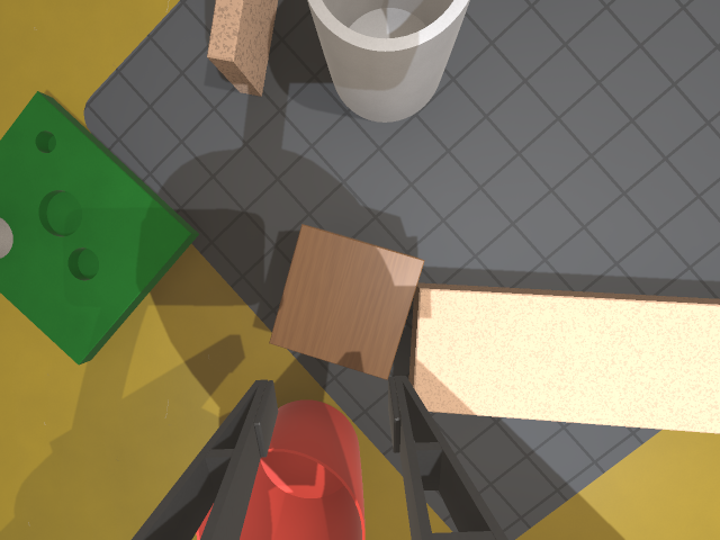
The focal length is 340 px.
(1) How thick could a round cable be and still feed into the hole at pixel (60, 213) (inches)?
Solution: 1.1
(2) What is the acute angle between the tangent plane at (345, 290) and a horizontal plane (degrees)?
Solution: 0
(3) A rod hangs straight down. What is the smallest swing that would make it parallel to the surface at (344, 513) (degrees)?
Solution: 7
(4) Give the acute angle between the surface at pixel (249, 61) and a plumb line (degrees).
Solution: 0
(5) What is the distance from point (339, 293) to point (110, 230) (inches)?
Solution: 6.1
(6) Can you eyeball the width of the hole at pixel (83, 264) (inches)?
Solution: 0.8
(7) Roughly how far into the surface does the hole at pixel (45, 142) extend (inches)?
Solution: 0.3
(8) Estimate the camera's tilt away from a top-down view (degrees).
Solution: 6
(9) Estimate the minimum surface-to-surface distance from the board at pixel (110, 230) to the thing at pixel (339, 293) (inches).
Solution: 2.9
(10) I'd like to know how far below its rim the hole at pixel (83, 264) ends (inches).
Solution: 0.3
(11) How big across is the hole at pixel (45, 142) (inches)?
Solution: 0.5
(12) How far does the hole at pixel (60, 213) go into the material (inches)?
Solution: 0.2
